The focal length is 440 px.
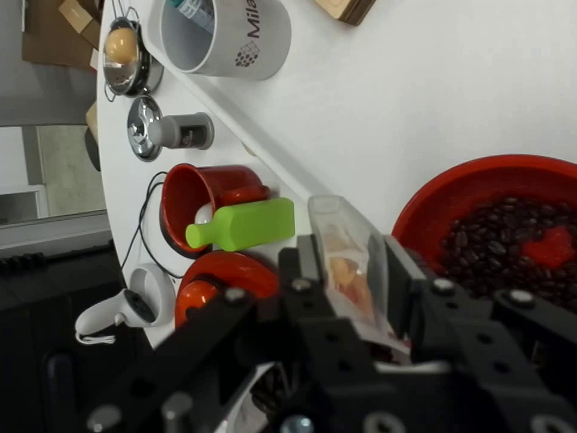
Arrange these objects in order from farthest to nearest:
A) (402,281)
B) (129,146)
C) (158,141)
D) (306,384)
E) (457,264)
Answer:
(129,146), (158,141), (457,264), (402,281), (306,384)

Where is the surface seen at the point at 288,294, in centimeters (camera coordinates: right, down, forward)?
(0.0, 2.2, 12.4)

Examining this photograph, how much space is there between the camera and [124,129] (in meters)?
0.664

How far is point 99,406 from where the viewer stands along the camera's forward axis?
0.081 meters

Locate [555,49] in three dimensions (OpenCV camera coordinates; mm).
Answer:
(173, -109, 299)

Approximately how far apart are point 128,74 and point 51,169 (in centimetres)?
210.7

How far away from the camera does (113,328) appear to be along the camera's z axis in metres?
0.775

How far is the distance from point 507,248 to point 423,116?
120 millimetres

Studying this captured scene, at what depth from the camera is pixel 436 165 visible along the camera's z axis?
36.0 cm

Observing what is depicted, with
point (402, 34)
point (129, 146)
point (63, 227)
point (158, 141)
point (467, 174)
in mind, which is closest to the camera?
point (467, 174)

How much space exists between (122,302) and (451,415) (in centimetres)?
61.9

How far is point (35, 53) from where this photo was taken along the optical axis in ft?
2.819

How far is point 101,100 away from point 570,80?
24.85 inches

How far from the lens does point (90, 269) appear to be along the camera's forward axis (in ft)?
3.364

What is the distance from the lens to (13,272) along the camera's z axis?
962mm

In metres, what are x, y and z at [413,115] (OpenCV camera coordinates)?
(0.101, -0.082, 0.366)

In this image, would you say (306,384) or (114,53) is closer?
(306,384)

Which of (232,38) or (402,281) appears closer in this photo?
(402,281)

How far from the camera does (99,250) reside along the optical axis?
1186 mm

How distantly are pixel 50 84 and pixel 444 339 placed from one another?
980mm

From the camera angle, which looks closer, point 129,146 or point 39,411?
point 129,146

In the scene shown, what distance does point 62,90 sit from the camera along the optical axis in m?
0.898

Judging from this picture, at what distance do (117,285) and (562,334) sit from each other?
976 mm
